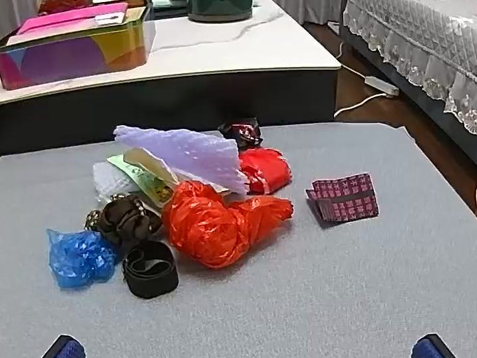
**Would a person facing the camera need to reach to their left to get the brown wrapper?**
no

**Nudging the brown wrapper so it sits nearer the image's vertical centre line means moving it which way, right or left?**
right

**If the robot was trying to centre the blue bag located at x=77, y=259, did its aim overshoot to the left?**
no

